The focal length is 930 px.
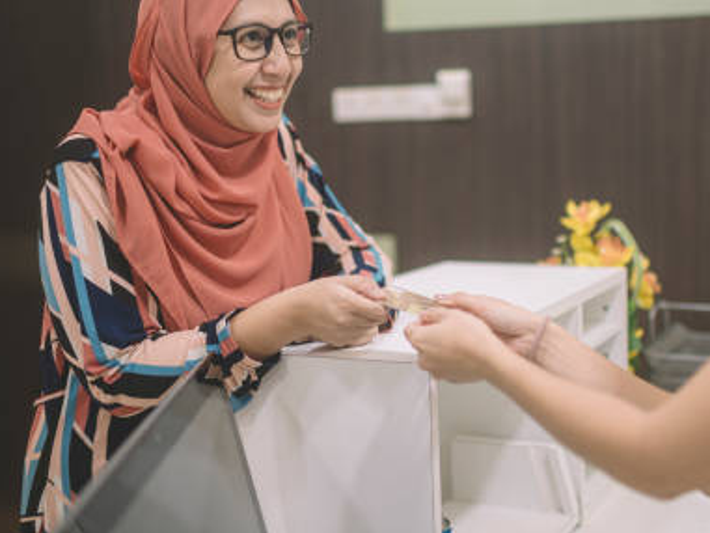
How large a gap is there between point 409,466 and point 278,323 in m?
0.24

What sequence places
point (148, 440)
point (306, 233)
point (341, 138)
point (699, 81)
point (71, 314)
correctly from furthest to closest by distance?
point (341, 138) → point (699, 81) → point (306, 233) → point (71, 314) → point (148, 440)

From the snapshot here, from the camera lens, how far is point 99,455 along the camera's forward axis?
124cm

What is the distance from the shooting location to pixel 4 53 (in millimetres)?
2767

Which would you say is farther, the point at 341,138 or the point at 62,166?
the point at 341,138

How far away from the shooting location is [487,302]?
1.12 m

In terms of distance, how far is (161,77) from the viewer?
1.31 meters

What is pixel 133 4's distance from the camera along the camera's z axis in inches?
126

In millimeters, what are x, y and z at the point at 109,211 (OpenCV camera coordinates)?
(-301, -68, 1175)

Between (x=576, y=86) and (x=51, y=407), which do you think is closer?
(x=51, y=407)

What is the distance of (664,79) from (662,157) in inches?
8.3

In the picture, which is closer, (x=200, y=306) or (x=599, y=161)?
(x=200, y=306)

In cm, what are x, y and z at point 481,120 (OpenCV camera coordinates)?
(38, -43, 274)

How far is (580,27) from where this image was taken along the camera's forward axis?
8.40 feet

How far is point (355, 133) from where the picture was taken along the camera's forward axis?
295 centimetres

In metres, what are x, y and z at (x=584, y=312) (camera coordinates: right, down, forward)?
(0.45, 0.09, 1.82)

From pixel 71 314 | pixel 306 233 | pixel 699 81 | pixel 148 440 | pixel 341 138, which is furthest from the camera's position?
pixel 341 138

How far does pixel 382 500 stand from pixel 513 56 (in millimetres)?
1803

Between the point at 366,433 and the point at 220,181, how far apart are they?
0.40 meters

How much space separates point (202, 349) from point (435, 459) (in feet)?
1.01

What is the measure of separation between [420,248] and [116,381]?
6.03 feet

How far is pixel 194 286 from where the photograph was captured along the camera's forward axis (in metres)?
1.23

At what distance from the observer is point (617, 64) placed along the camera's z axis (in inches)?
99.5
